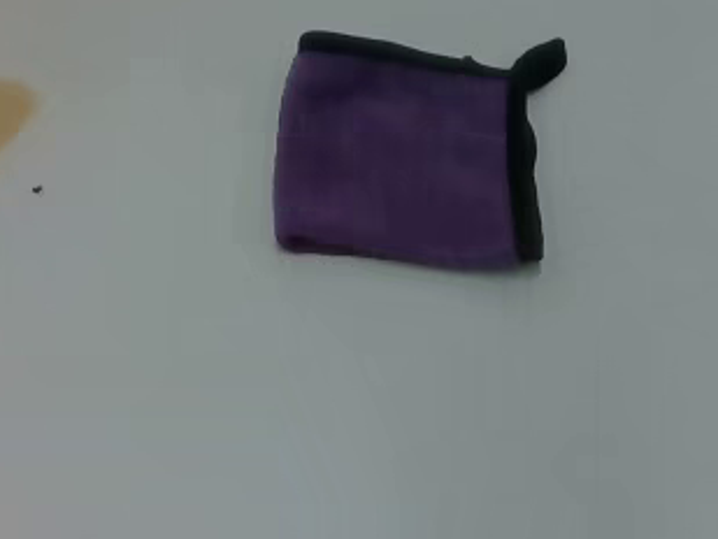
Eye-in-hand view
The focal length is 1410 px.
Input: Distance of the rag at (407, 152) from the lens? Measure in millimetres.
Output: 610 mm
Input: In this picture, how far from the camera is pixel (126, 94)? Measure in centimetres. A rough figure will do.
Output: 64 cm
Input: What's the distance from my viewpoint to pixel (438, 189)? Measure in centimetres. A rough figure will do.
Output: 60 cm
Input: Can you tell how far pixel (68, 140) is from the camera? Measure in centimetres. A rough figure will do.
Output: 62 cm
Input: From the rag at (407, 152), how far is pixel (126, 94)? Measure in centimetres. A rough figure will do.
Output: 13 cm
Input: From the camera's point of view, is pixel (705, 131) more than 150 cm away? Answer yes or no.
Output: no
